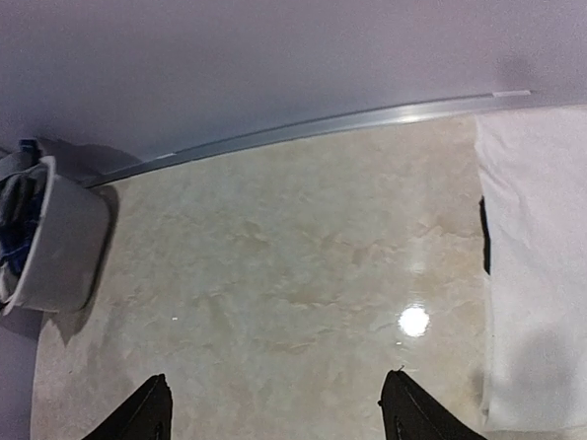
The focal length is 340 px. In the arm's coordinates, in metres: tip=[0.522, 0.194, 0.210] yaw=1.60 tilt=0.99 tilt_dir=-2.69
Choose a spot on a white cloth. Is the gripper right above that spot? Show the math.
White cloth: pixel (533, 150)
Where the gripper would land: (403, 367)
Gap right in the image ≈ 0.143 m
Gap up in the image ≈ 0.143 m
Image right, in the arm's axes = (cos(yaw), sin(yaw)) = (cos(1.60), sin(1.60)) = (-0.029, 1.000)
Image up, in the arm's axes = (-sin(yaw), cos(yaw)) = (-1.000, -0.029)
Move = gap right × image right + gap up × image up = 0.143 × (-0.029, 1.000) + 0.143 × (-1.000, -0.029) = (-0.147, 0.139) m
New position = tip + move = (0.522, 0.194) + (-0.147, 0.139) = (0.375, 0.333) m
Distance to move = √((-0.147)² + 0.139²) = 0.202 m
Lined up (within 0.02 m)? 0.202 ≥ 0.02, so no
